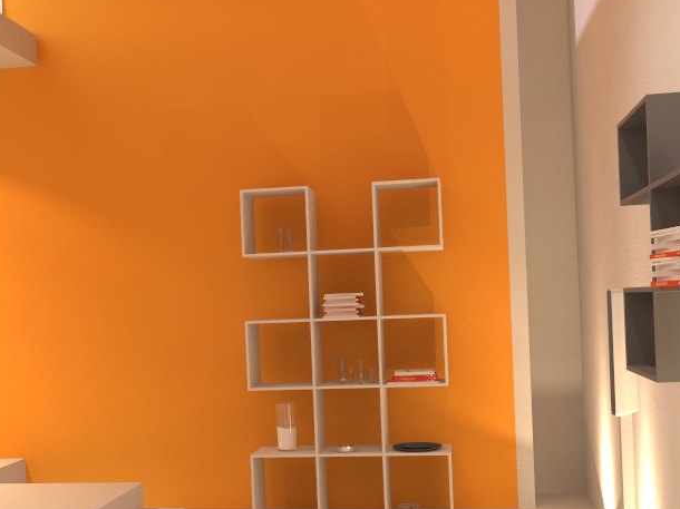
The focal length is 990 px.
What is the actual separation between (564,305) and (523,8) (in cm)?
196

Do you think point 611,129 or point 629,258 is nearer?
point 629,258

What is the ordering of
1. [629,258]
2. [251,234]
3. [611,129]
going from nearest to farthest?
1. [629,258]
2. [611,129]
3. [251,234]

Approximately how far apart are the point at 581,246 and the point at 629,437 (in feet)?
9.10

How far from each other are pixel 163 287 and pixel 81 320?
1.95 ft

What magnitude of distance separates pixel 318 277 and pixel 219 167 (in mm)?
965

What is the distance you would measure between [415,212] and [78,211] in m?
2.19

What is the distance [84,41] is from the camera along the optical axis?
6.46m

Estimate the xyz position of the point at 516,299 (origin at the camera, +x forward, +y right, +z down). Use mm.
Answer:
(6085, 1070, 274)

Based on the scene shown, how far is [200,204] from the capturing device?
249 inches

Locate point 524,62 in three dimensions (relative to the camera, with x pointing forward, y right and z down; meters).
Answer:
(6.64, 1.20, -1.25)

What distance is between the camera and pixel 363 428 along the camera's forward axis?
6153 mm

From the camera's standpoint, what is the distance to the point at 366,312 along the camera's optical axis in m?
6.18

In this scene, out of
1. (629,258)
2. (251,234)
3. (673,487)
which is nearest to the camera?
(673,487)

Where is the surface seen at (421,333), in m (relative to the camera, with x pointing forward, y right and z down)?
(6.14, 0.50, 0.49)

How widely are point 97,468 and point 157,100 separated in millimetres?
2431

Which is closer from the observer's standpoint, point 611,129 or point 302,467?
point 611,129

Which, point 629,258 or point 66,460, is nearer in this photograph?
point 629,258

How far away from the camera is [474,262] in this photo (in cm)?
613

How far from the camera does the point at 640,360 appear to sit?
3.22 metres

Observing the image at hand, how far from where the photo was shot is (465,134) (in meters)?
6.16

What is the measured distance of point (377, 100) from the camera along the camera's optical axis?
20.4ft

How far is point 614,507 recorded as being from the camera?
5.21 metres
